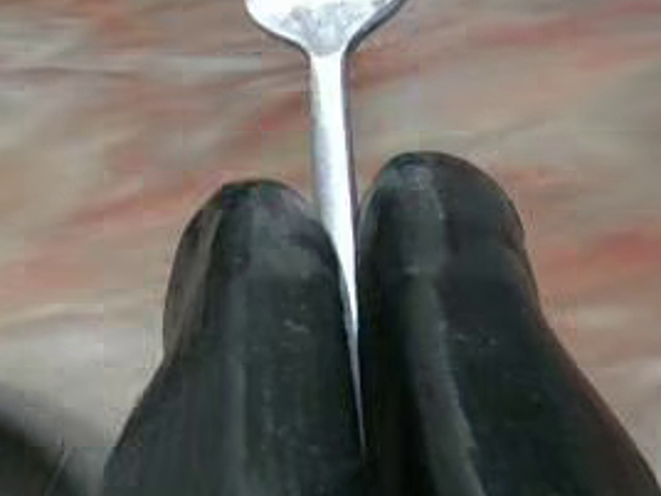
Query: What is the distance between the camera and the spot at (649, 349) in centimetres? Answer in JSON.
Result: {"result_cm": 30.7}
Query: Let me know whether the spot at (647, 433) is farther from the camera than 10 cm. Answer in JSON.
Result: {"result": true}
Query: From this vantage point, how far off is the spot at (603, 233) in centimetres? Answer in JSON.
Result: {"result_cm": 36.7}
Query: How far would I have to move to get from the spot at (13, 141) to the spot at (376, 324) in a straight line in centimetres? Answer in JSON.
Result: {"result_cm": 44.1}
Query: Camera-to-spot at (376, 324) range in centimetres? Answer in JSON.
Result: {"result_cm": 8.0}
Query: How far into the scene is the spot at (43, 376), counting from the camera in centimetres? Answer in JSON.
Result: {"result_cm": 31.8}
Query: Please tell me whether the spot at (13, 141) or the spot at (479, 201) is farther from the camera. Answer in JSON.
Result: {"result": "spot at (13, 141)"}
